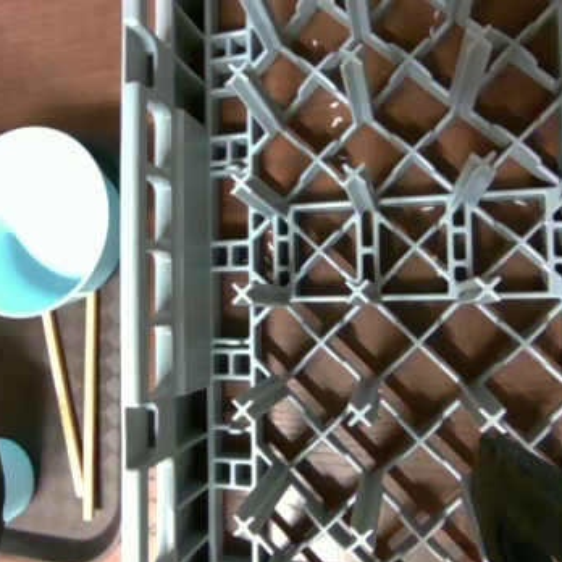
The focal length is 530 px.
For the fingertips to be even with the bowl at pixel column 31, row 228, the arm must advance 0.28 m.
Lining my fingers up with the bowl at pixel column 31, row 228 takes a sideways move of 0.15 m left.
